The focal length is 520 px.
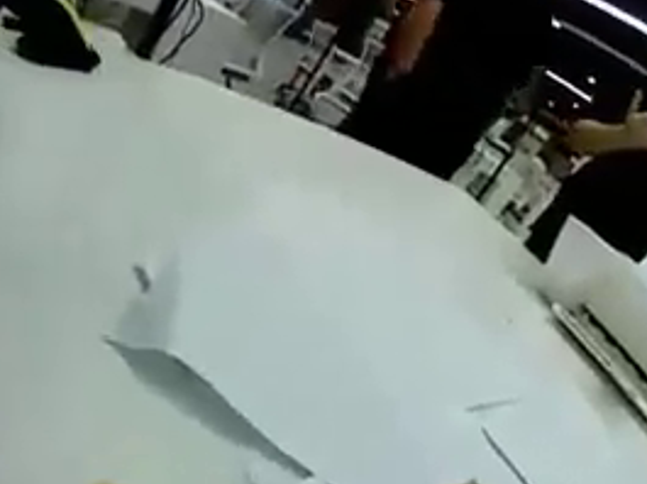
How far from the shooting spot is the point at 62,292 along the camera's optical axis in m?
0.23

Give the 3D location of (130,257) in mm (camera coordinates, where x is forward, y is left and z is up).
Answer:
(285, 112, -9)

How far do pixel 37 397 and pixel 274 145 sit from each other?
0.51 meters

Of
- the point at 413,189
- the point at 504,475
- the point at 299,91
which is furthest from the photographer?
the point at 299,91

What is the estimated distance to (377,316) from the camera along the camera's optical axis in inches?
15.93

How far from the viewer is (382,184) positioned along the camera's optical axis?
31.71 inches

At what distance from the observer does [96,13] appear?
1.63 metres

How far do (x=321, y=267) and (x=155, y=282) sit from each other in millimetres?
173

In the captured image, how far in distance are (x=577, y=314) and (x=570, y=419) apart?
39.8cm

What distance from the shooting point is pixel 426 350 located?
1.321 ft

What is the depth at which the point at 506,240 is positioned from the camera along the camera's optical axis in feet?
3.52

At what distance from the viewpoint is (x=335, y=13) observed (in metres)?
4.76

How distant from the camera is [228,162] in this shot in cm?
50.7

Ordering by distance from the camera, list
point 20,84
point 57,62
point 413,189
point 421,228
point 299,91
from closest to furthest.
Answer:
point 20,84 < point 57,62 < point 421,228 < point 413,189 < point 299,91

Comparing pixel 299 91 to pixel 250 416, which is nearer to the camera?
pixel 250 416

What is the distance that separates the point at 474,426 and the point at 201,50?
6.574ft

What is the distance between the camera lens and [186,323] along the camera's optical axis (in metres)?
0.25

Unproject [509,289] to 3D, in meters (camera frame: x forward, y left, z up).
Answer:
(0.732, -0.278, -0.069)

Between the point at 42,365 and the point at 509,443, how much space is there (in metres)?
0.32

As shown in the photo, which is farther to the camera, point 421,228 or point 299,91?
point 299,91

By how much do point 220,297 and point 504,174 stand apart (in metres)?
3.94

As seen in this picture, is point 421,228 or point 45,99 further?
point 421,228

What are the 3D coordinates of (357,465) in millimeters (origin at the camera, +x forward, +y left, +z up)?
(247, -19, -115)
